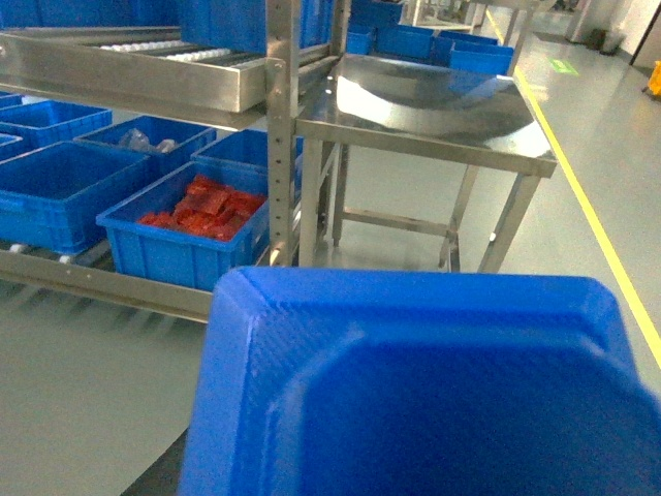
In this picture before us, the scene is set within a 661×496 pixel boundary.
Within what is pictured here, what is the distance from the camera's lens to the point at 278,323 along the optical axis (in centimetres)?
7.1

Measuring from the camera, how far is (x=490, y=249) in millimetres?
1011

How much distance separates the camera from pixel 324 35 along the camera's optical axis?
137.4cm

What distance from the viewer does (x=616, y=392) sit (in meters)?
0.061

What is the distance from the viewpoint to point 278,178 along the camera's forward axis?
3.096 feet

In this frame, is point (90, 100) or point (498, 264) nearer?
point (90, 100)

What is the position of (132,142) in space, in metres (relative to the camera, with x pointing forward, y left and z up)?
(1.612, 0.805, 0.448)

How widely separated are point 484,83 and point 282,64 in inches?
28.77

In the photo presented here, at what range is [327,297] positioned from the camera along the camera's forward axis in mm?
74

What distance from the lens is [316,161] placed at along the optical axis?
3.098 ft

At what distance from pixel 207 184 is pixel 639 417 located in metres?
1.401

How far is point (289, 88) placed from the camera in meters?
0.809

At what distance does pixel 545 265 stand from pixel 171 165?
1.624m

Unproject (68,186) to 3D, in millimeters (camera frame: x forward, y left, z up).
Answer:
(1459, 954, 249)

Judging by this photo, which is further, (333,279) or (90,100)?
(90,100)

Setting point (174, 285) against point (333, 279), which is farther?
point (174, 285)

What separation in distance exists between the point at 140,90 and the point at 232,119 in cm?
16.3

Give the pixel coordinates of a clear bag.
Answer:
(137, 140)
